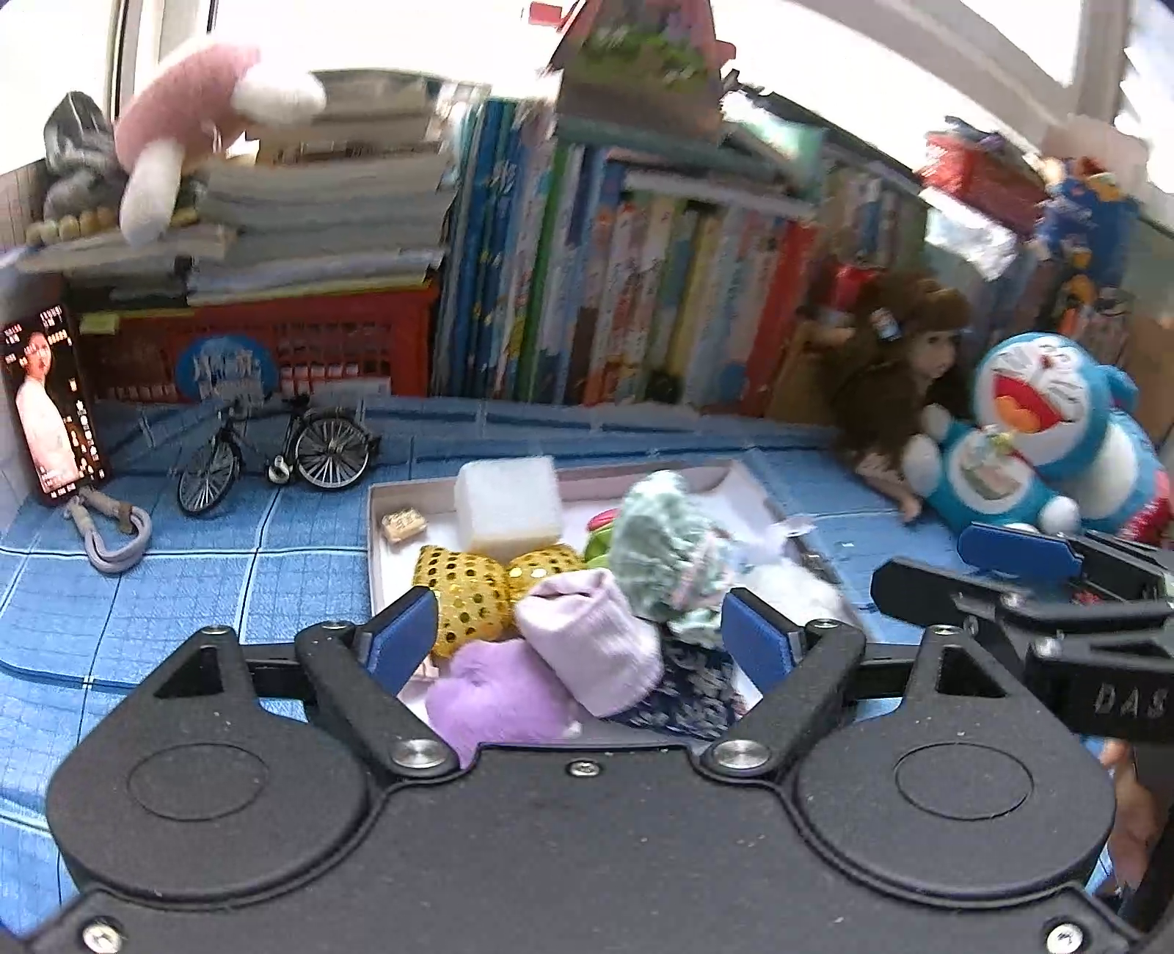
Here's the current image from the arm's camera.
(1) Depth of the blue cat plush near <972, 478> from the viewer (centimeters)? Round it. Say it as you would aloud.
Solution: forty-four centimetres
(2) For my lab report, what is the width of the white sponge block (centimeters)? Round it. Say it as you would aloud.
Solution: six centimetres
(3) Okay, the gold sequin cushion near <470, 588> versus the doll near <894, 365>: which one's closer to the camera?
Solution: the gold sequin cushion
